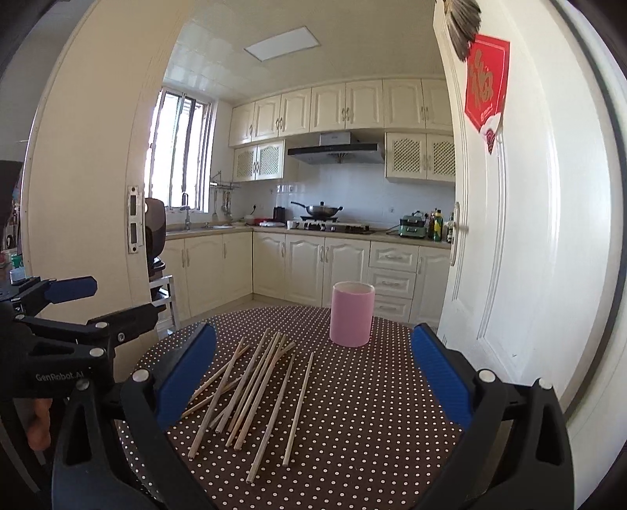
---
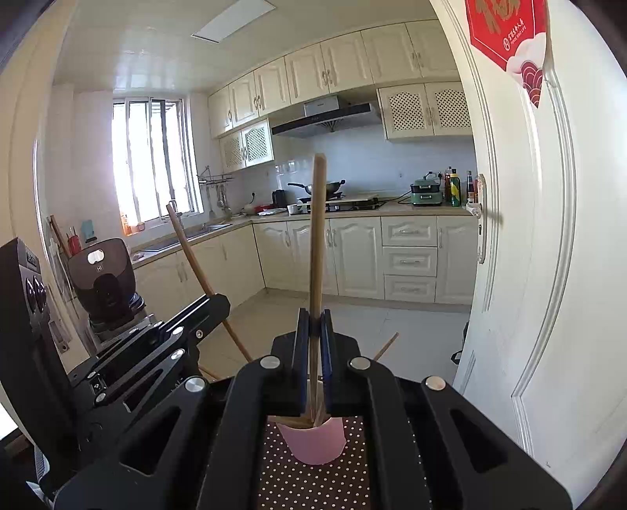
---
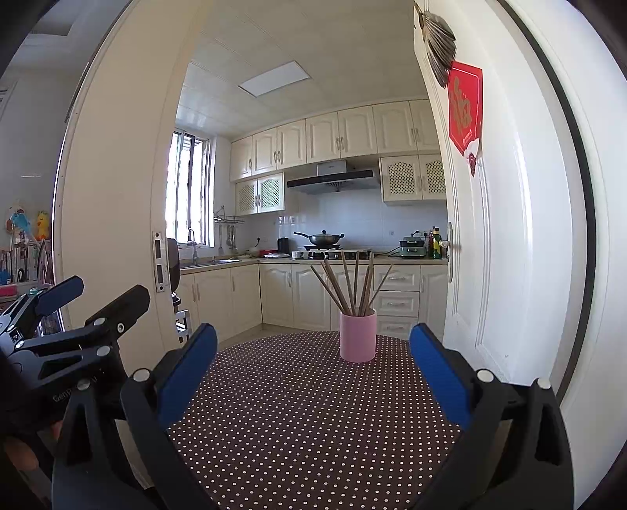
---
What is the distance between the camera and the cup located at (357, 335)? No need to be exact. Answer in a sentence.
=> Relative to the camera, the cup located at (357, 335) sits at a depth of 47 cm.
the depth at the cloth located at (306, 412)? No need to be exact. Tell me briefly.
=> The depth of the cloth located at (306, 412) is 32 cm.
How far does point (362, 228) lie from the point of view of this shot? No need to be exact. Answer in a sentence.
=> From the look of it, point (362, 228) is 248 cm from the camera.
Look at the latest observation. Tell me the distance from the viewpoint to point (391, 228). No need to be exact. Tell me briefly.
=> Point (391, 228) appears at a camera distance of 235 cm.
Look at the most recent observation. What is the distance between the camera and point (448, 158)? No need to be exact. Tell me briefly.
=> Along the camera's viewing axis, point (448, 158) is 79 cm out.
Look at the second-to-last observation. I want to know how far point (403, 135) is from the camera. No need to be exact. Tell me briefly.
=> In camera coordinates, point (403, 135) has a depth of 155 cm.
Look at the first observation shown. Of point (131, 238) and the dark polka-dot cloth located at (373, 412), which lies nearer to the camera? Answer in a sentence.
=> Out of point (131, 238) and the dark polka-dot cloth located at (373, 412), closest to the camera is the dark polka-dot cloth located at (373, 412).
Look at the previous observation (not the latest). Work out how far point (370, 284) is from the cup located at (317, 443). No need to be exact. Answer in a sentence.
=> The vector from point (370, 284) to the cup located at (317, 443) has a length of 167 cm.
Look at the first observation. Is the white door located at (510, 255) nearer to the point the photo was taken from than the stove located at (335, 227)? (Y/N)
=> Y.
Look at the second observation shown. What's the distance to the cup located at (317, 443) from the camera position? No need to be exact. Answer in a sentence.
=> From the look of it, the cup located at (317, 443) is 21 cm from the camera.
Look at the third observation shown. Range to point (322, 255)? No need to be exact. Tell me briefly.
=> The range from the camera to point (322, 255) is 235 cm.
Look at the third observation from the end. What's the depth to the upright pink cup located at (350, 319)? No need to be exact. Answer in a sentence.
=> The upright pink cup located at (350, 319) has a depth from the camera of 41 cm.
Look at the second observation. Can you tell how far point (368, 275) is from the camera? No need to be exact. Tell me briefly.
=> The depth of point (368, 275) is 180 cm.
